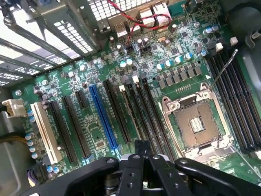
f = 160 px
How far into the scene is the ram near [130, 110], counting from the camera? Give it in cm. ~22.0 centimeters
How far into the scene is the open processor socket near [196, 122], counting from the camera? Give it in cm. ~22.0 centimeters
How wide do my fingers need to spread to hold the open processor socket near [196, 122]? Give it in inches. ~3.1 inches
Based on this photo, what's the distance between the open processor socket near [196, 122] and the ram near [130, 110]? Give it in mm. ~93 millimeters
